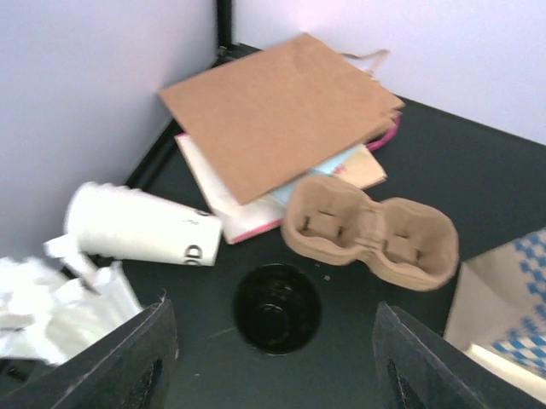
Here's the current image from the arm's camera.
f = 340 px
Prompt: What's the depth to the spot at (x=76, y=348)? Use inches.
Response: 8.1 in.

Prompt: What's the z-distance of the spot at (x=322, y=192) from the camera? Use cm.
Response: 43.7 cm.

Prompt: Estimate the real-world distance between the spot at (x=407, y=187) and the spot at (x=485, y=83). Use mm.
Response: 252 mm.

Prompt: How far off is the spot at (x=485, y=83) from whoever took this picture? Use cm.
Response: 58.5 cm.

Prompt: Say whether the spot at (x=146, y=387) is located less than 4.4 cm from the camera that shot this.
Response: No.

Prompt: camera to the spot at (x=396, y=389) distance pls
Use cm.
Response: 8.0 cm.

